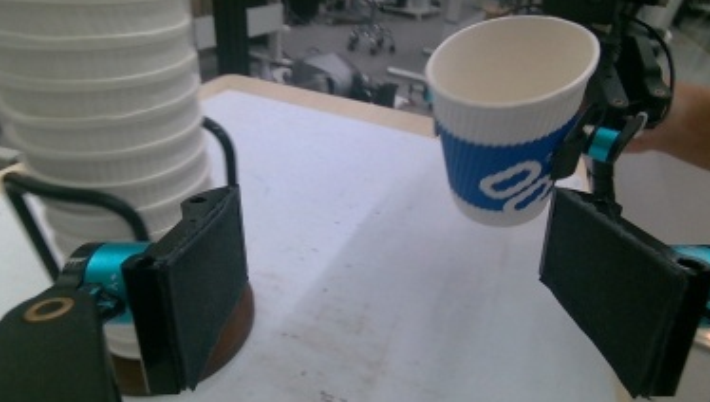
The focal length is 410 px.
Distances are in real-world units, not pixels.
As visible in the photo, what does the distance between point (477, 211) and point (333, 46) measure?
3.28m

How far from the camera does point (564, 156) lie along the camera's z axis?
19.5 centimetres

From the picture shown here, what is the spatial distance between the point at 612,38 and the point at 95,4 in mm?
247

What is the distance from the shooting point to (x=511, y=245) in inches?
14.40

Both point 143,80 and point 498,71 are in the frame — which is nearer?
point 143,80

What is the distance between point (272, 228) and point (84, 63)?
225 mm

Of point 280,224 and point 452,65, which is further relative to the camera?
point 280,224

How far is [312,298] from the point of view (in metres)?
0.30

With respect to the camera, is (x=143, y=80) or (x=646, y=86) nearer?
(x=143, y=80)

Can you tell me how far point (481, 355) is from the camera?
26.7cm

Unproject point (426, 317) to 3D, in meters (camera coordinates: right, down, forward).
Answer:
(0.050, 0.082, 0.289)

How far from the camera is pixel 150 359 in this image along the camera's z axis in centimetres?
6.9

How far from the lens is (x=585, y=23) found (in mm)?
234

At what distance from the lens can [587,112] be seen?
0.668 feet

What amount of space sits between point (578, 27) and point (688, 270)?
0.16 metres

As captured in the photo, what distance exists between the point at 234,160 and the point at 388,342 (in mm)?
151

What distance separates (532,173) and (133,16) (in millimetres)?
179

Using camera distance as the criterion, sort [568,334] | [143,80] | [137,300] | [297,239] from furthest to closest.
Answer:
[297,239] → [568,334] → [143,80] → [137,300]

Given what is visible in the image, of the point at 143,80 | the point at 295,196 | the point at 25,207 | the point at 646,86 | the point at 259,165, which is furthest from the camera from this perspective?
the point at 259,165

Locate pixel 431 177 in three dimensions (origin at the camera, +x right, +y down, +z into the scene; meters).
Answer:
(0.085, -0.026, 0.456)

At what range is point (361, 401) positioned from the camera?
234mm

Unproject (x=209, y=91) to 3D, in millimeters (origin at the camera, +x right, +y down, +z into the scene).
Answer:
(-213, -160, 607)

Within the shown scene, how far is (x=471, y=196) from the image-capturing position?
0.22 metres
